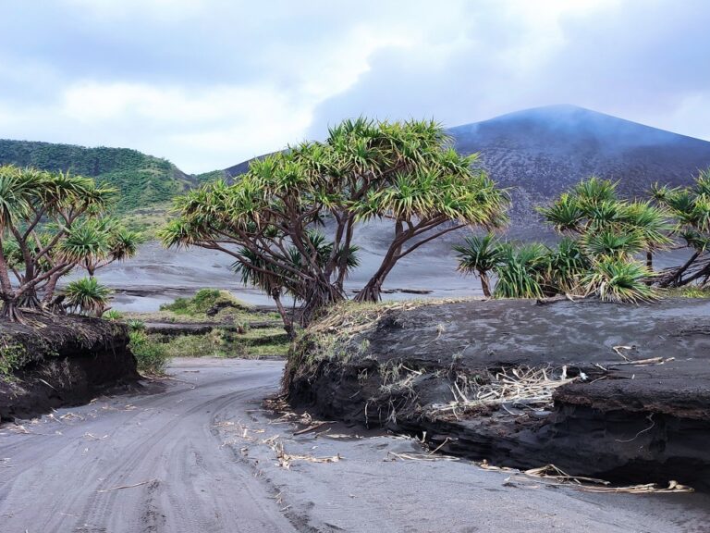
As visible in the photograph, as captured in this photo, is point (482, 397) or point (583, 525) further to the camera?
point (482, 397)

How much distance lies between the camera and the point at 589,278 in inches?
385

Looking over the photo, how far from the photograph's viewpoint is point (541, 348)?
25.3 feet

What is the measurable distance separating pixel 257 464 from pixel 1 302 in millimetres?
11445

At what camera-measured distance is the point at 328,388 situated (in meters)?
10.3

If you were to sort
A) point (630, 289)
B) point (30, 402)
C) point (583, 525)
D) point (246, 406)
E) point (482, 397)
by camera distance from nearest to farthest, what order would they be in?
1. point (583, 525)
2. point (482, 397)
3. point (630, 289)
4. point (30, 402)
5. point (246, 406)

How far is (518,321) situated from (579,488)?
3590 millimetres

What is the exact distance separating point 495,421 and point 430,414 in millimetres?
1066

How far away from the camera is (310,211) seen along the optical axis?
14099 millimetres

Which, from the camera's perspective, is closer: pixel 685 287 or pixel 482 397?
pixel 482 397

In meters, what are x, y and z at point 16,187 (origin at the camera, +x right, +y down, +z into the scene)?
(-6.81, -1.59, 12.62)

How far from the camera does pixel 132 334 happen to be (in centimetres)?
1838

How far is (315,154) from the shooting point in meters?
13.9

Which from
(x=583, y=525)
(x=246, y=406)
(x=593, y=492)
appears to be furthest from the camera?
(x=246, y=406)

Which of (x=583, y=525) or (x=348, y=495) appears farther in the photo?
(x=348, y=495)

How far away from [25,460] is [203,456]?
75.3 inches

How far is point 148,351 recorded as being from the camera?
18.4m

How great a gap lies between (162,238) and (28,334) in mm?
4066

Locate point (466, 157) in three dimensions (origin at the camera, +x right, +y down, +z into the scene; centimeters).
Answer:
(256, -251, 1509)

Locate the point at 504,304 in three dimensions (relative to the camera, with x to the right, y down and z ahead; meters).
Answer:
(2.15, 0.55, 9.48)

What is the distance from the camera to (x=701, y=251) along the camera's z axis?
14408 mm

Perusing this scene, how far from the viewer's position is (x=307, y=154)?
1414 cm

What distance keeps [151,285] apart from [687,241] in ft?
171
